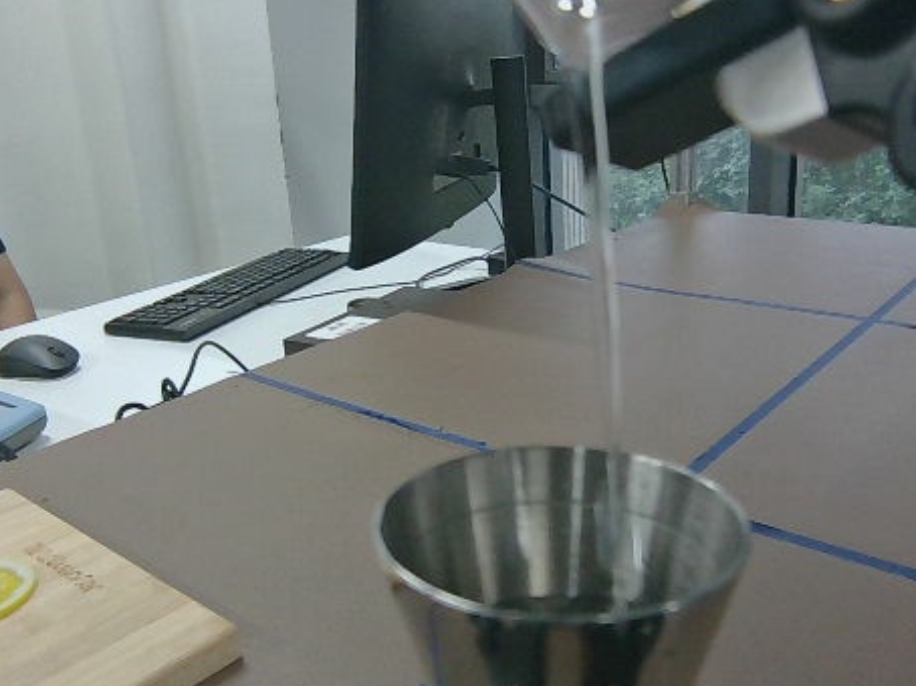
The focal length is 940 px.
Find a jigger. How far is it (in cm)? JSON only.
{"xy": [563, 576], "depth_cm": 14.9}
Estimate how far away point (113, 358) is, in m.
1.18
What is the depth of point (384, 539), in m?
0.12
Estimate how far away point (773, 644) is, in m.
0.43
